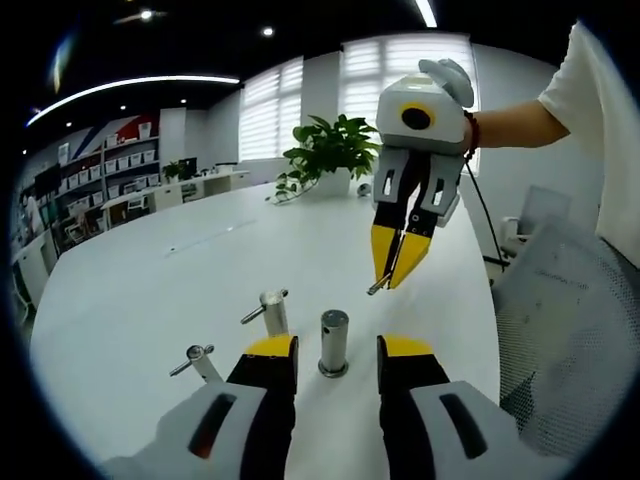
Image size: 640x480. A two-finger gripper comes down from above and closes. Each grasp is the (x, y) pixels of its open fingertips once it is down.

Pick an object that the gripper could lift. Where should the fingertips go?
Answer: [[307, 342], [360, 344]]

